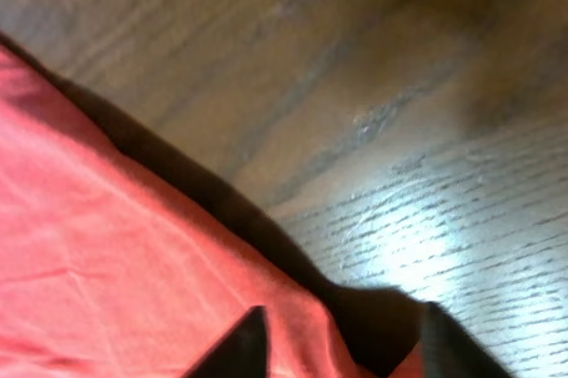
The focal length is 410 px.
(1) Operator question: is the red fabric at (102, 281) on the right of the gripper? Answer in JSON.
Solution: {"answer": false}
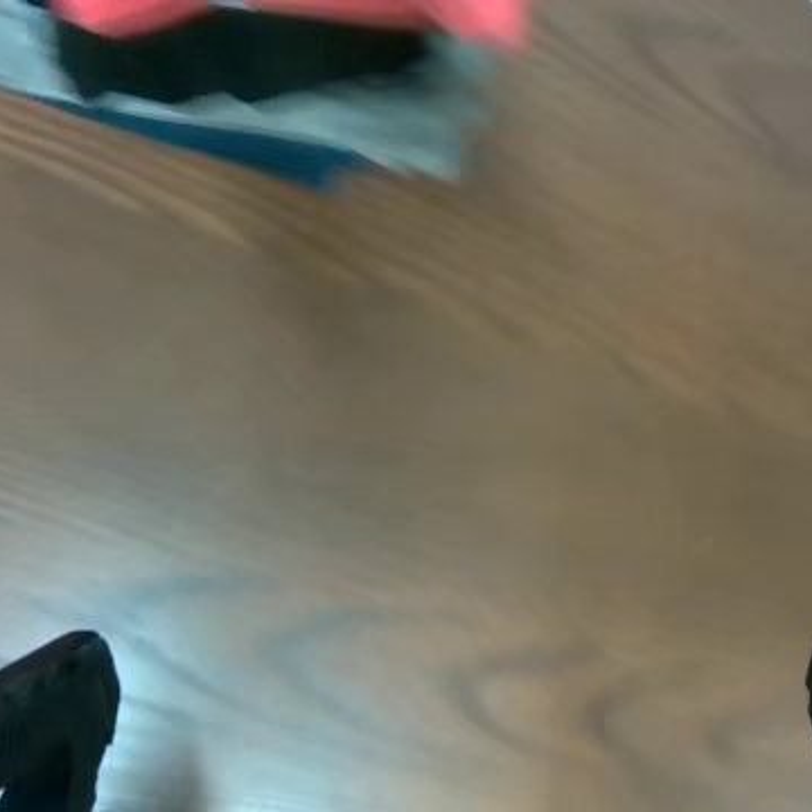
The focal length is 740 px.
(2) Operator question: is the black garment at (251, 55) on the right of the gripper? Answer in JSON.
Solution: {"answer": false}
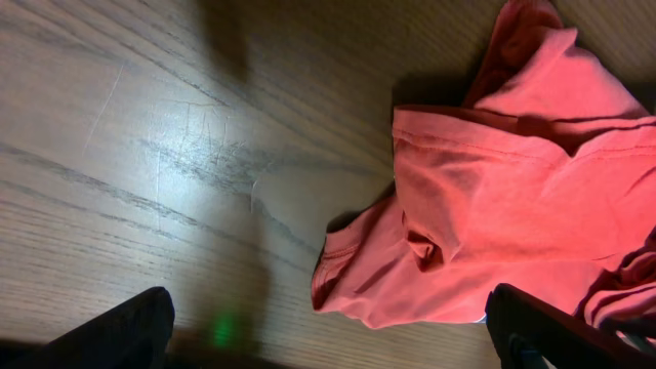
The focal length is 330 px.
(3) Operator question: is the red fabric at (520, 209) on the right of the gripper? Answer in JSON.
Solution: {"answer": true}
